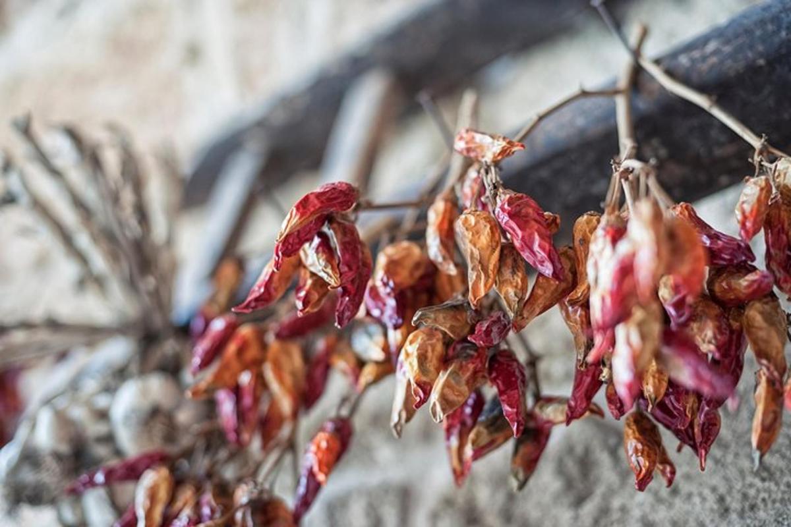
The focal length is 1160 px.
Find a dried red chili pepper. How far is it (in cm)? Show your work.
Position in the image: (635, 350)
Endpoints: (623, 407), (648, 304)
Apparent size = sqrt((648 - 623)^2 + (407 - 304)^2) = 106 px
Real size: about 4.1 cm
Depth = focal length * real size / apparent size = 1160 * 4.1 / 106 = 44.9 cm
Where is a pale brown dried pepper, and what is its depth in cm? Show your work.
Position in the image: (766, 414)
Endpoints: (756, 467), (768, 375)
Apparent size = sqrt((768 - 756)^2 + (467 - 375)^2) = 93 px
Real size: about 3.9 cm
Depth = focal length * real size / apparent size = 1160 * 3.9 / 93 = 48.6 cm
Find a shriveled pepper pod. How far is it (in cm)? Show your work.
Position in the image: (118, 471)
Endpoints: (66, 489), (169, 454)
Apparent size = sqrt((169 - 66)^2 + (489 - 454)^2) = 109 px
Real size: about 6.4 cm
Depth = focal length * real size / apparent size = 1160 * 6.4 / 109 = 68.1 cm
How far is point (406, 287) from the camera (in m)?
0.589
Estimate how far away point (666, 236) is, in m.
0.442
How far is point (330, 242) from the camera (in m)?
0.562
